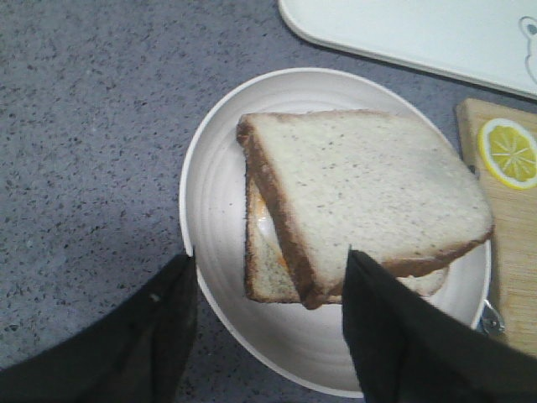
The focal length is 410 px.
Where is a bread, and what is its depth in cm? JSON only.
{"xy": [372, 182], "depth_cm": 23.0}
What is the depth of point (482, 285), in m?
0.256
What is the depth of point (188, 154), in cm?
22.4
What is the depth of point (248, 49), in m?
0.298
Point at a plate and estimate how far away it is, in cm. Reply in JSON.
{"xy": [294, 339], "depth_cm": 23.2}
